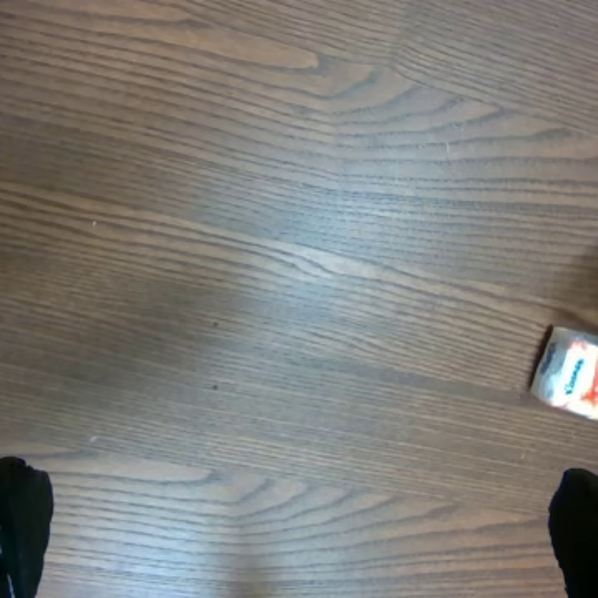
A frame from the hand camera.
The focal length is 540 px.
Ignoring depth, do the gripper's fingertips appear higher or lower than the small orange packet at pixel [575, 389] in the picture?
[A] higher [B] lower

B

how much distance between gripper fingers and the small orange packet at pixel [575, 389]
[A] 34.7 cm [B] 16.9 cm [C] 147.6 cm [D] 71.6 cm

A

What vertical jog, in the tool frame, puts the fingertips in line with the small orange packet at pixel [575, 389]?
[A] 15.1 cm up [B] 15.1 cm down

B

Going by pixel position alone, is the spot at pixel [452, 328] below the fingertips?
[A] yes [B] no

B

